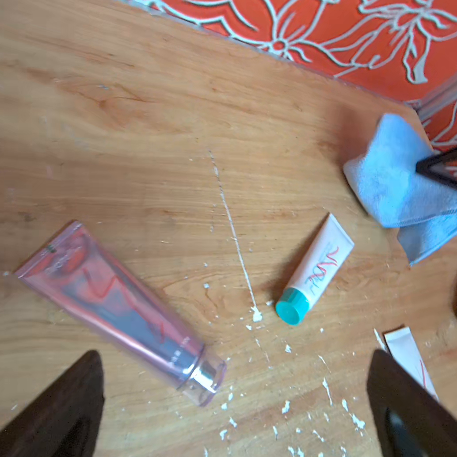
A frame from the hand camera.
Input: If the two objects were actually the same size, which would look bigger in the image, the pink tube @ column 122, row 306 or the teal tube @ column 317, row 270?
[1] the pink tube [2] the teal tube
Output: 1
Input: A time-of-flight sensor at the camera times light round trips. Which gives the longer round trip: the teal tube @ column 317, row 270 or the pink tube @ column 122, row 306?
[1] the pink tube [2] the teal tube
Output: 2
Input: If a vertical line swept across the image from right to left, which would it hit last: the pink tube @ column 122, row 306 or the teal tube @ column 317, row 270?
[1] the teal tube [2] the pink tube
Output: 2
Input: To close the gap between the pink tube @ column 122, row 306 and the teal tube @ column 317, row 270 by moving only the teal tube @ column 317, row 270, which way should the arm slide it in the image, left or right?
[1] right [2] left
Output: 2
